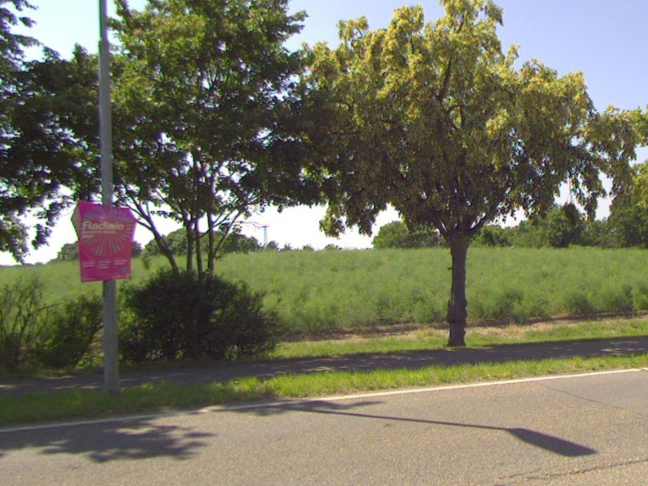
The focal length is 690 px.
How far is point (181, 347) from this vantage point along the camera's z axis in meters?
13.0

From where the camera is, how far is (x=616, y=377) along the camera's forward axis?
303 inches

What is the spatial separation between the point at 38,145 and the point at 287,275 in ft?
57.8

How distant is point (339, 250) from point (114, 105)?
40.3 metres

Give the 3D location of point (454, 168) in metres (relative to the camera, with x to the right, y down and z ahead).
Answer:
(2.74, -1.50, 14.19)

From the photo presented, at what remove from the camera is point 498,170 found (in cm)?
1491

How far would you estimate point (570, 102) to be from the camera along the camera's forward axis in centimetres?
1359

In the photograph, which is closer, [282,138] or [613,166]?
[282,138]

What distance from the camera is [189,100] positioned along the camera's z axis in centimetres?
1333

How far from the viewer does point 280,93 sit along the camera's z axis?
13753 millimetres

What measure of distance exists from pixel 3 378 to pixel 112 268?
13.7 feet

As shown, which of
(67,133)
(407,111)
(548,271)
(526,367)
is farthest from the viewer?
(548,271)

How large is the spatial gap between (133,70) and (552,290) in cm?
1667

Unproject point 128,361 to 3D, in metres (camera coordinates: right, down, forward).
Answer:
(-3.14, 1.88, 12.11)

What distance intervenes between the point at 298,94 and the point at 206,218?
3.24 m

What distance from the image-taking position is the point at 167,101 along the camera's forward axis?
40.4 ft

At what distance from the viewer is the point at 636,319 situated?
874 inches

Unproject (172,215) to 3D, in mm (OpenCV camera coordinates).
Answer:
(-3055, -545, 15111)

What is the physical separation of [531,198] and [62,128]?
9.34 m

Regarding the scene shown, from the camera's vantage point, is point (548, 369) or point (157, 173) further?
point (157, 173)

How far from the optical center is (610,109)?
1420 centimetres

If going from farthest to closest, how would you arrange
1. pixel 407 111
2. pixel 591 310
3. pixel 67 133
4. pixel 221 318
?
pixel 591 310 > pixel 67 133 > pixel 221 318 > pixel 407 111

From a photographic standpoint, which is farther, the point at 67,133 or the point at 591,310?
the point at 591,310
